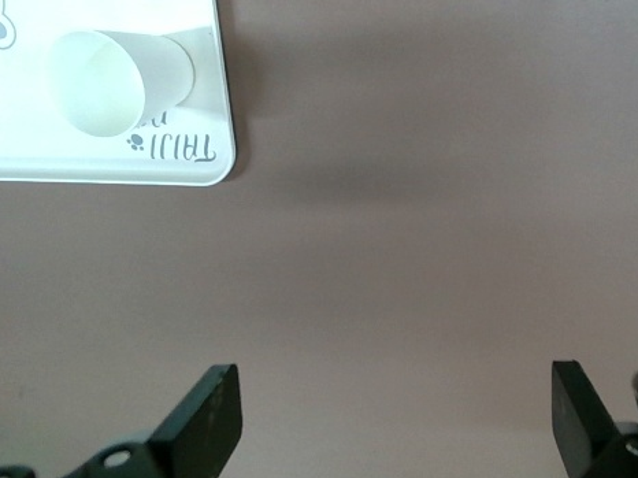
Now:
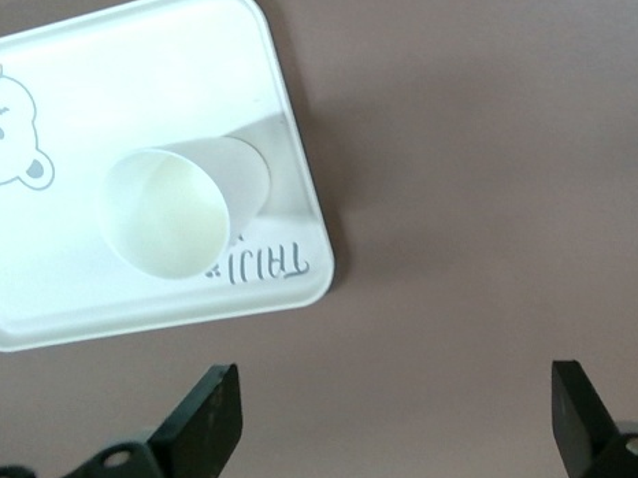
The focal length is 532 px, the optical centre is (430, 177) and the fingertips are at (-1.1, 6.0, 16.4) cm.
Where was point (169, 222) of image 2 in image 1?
[102, 94]
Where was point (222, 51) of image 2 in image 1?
out of view
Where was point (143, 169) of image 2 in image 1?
[87, 47]
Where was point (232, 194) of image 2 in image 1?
[157, 82]
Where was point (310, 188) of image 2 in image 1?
[224, 92]
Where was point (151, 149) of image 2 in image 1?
[93, 32]
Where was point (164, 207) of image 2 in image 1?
[101, 81]
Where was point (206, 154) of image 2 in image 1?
[139, 45]
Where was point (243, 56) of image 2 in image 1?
out of view
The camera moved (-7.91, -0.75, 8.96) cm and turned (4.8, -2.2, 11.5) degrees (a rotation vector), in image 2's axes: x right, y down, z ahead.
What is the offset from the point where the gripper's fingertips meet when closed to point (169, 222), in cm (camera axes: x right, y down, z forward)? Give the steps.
In image 1: (102, 94)
Lens distortion: too large to triangulate
Estimated depth: about 32.5 cm
Right of the camera: about -16.1 cm
Down from the camera: about 2.8 cm
From the fingertips = (right, down, depth) - fingertips = (-16.1, 2.8, 32.5) - (-1.1, 6.0, 16.4) = (-15.0, -3.2, 16.1) cm
Between the fingers? no
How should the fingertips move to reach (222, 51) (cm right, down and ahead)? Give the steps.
In image 1: out of view, so can't triangulate
Estimated depth: about 33.7 cm
Right of the camera: about -13.3 cm
Down from the camera: about -8.1 cm
From the fingertips = (right, down, depth) - fingertips = (-13.3, -8.1, 33.7) - (-1.1, 6.0, 16.4) = (-12.2, -14.1, 17.3) cm
Between the fingers? no
